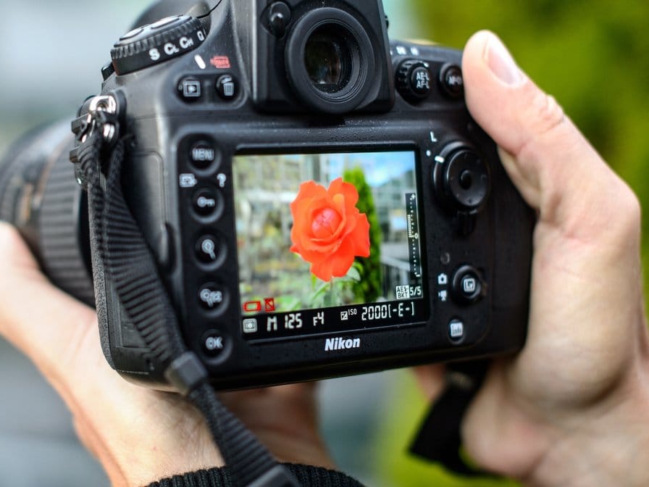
foreground pick, the lens barrel @ (46, 206) vs the mode dial @ (156, 43): the mode dial
the mode dial @ (156, 43) longest visible dimension: 0.032 m
